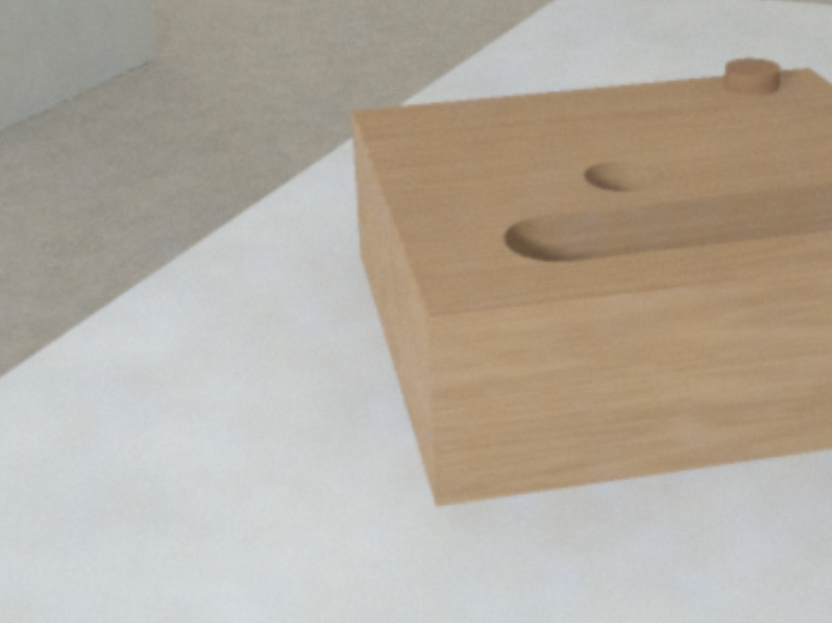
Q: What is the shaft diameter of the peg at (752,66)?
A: 2.0 centimeters
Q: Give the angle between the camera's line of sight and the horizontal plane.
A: 29 deg
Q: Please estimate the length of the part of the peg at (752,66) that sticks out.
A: 0.8 centimeters
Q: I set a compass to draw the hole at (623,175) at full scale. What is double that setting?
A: 2.6 centimeters
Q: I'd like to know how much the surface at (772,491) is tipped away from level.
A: 0 deg
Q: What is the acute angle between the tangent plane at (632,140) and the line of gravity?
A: 90 deg
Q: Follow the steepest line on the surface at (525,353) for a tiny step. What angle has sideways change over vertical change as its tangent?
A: 0 deg
